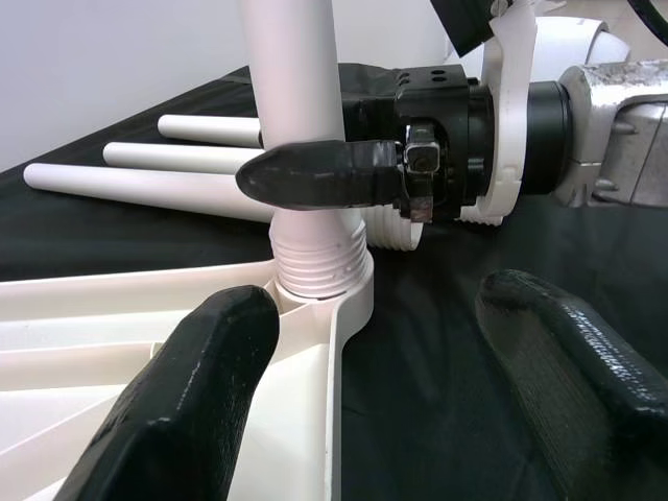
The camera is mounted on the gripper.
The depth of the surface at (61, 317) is 245 mm.
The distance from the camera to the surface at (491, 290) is 97 mm.
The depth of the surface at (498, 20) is 145 mm.
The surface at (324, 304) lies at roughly 205 mm from the camera.
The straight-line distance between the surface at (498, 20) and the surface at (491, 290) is 104 mm.
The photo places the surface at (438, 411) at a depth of 190 mm.
